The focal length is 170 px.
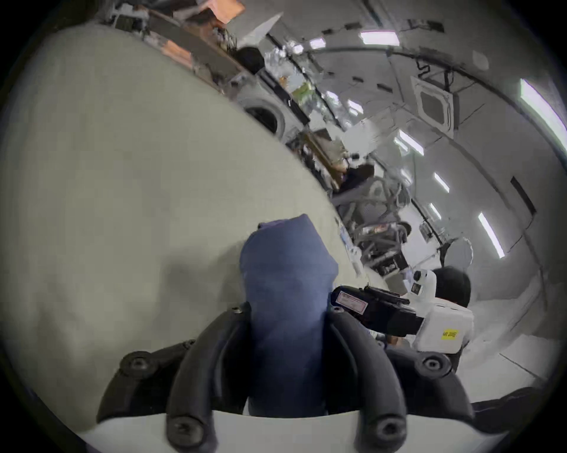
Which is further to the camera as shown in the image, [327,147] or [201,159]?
[327,147]

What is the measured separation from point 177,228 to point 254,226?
0.134m

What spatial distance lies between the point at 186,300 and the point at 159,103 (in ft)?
1.150

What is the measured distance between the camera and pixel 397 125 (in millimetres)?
5121

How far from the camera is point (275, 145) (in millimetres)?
811

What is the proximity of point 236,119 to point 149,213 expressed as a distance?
56.8 centimetres

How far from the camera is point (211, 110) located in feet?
1.272

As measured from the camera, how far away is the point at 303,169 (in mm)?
1073

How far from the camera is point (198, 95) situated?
1.234 ft

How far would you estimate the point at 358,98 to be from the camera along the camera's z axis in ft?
19.464

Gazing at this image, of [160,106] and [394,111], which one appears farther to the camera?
[394,111]

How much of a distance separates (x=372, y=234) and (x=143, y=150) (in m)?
2.064

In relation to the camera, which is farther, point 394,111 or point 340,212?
point 394,111

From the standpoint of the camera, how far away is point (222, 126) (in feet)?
1.267

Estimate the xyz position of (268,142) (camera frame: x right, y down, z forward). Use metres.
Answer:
(-0.070, -0.386, 0.708)

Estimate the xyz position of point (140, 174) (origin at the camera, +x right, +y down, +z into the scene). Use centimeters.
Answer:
(-15.7, -5.8, 13.5)

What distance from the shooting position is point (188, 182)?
0.640 ft

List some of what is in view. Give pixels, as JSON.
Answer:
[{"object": "blue shirt", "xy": [285, 295]}]
